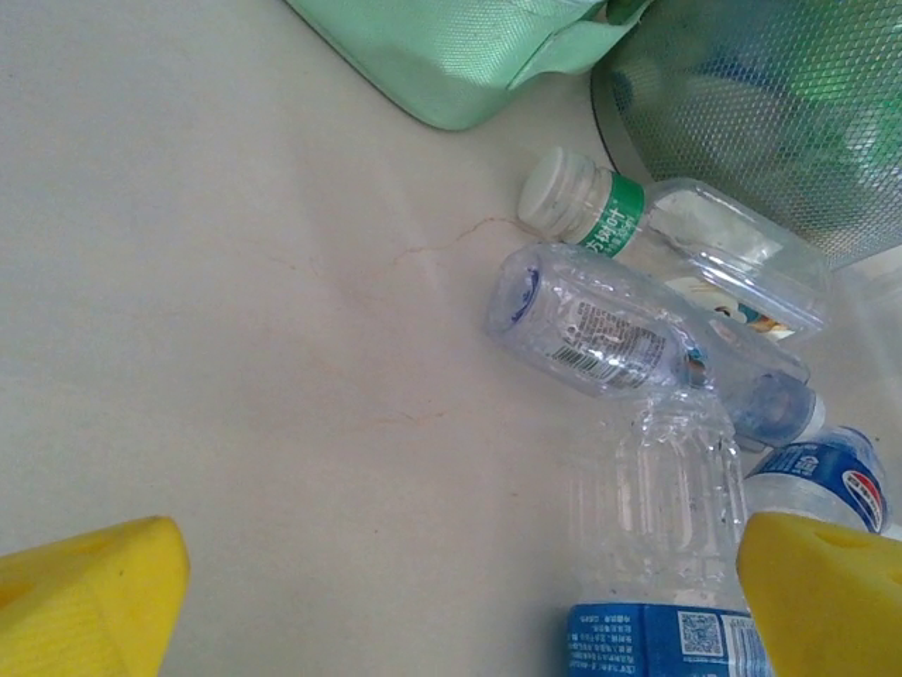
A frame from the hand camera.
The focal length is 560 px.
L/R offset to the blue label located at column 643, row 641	5.5cm to the right
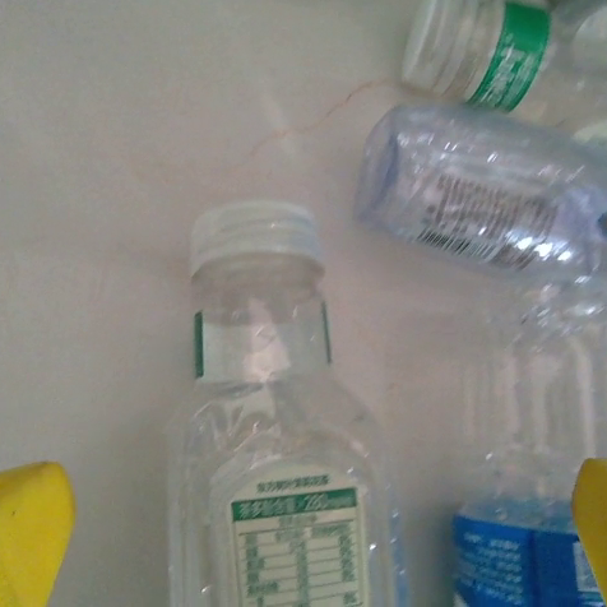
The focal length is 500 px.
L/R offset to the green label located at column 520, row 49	7.6cm to the right
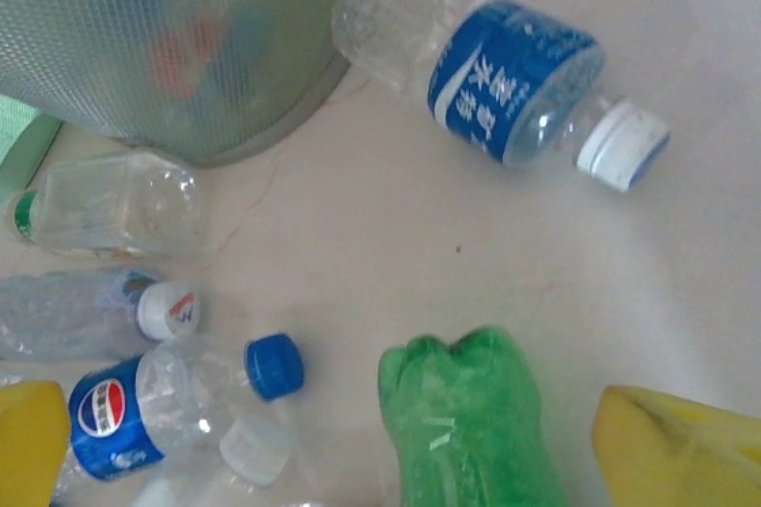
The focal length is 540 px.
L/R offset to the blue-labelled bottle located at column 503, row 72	6.9cm to the right
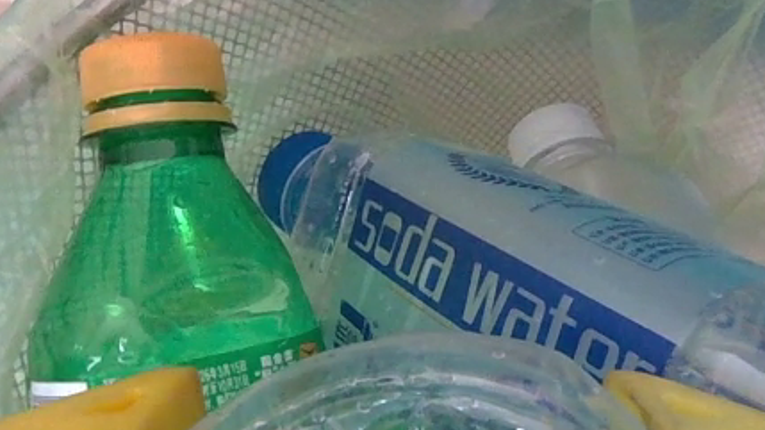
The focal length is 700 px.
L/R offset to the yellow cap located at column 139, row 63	5.0cm to the left
